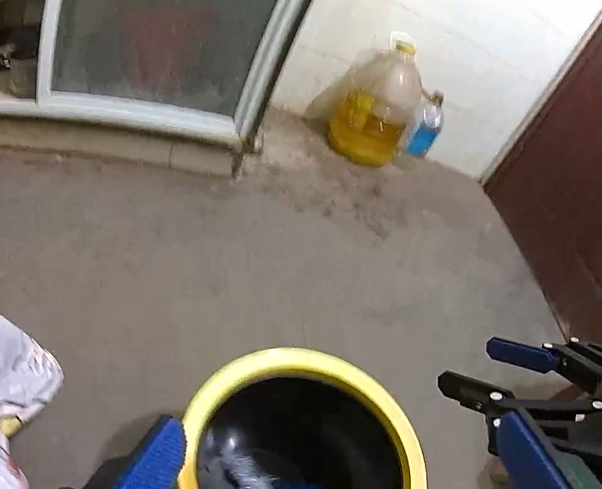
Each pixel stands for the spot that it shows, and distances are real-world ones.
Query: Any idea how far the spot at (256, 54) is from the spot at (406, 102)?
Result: approximately 0.66 m
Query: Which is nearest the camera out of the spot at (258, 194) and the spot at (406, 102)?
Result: the spot at (258, 194)
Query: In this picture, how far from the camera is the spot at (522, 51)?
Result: approximately 1.36 m
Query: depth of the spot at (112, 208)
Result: approximately 0.88 m
